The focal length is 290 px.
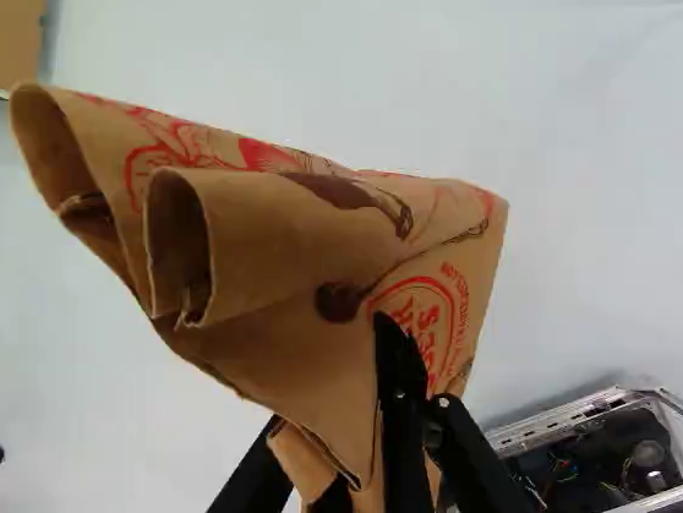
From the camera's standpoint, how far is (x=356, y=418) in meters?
0.112

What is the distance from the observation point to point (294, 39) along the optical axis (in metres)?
0.813

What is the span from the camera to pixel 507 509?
0.248 ft

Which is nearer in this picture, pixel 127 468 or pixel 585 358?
pixel 585 358

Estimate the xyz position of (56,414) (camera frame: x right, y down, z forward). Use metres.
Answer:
(-1.068, 0.596, 1.154)

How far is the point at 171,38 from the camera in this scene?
925 mm

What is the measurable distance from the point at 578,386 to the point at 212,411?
104.3 cm

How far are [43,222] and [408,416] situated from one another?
1.466m

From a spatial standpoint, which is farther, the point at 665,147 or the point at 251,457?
the point at 665,147

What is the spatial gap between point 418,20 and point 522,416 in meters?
1.003

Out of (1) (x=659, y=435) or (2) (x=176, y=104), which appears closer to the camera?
(1) (x=659, y=435)

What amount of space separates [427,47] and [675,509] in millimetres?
955

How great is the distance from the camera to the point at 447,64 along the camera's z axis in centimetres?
70.0

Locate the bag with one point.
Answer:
(299, 258)

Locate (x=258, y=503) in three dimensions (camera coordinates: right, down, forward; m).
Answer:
(-0.026, 0.076, 0.088)

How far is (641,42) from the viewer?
571mm

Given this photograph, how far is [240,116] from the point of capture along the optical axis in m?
0.870

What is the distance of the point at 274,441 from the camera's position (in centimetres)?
10.5
